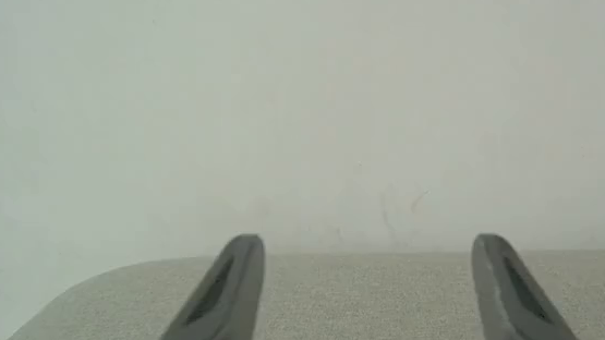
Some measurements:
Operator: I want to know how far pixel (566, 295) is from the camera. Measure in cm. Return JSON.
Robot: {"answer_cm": 35.9}
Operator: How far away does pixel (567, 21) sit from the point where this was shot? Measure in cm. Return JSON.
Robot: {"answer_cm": 47.1}
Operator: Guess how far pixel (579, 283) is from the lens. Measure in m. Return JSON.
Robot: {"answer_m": 0.369}
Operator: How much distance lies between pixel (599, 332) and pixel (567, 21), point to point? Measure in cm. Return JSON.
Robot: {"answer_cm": 29.7}
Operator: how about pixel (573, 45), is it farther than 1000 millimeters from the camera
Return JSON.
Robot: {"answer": false}
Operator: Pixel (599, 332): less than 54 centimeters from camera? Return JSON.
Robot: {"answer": true}
